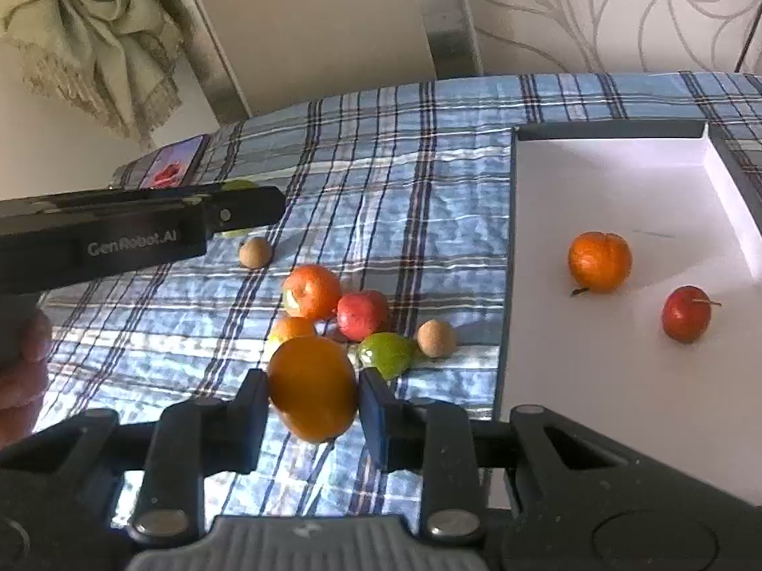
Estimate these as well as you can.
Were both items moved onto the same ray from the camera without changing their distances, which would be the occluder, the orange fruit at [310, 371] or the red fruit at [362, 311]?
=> the orange fruit
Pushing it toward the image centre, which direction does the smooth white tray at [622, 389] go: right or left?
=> left
